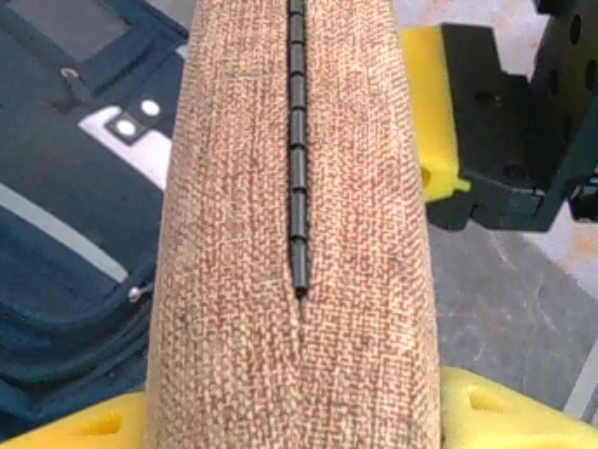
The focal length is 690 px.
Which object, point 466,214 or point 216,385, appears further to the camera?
point 466,214

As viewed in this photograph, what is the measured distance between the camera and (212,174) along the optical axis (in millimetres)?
75

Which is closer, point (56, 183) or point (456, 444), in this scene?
point (456, 444)

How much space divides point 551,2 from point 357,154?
0.392ft

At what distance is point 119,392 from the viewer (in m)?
0.350

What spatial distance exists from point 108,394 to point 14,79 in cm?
23.4

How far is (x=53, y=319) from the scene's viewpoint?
339 mm

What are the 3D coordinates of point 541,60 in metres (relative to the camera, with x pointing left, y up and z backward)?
(-0.064, 0.043, -0.178)

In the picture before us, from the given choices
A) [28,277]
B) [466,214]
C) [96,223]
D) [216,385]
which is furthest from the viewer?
[96,223]

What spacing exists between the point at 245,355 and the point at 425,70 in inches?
5.61

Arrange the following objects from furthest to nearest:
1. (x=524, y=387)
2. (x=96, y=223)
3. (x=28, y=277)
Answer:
(x=524, y=387)
(x=96, y=223)
(x=28, y=277)

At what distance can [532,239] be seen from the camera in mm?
767

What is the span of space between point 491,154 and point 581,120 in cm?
2.8

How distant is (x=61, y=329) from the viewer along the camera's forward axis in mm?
341

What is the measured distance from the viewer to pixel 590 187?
169mm

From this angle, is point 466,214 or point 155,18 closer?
point 466,214

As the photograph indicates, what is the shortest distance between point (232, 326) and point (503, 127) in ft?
0.435

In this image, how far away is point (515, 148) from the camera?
6.93 inches

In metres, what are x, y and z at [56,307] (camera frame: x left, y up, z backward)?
(0.122, -0.041, -0.345)

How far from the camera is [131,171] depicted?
453mm

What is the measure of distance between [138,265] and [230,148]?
0.327 m

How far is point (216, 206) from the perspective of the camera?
7.3cm

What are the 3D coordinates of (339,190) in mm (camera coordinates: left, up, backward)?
(-4, 4, -74)
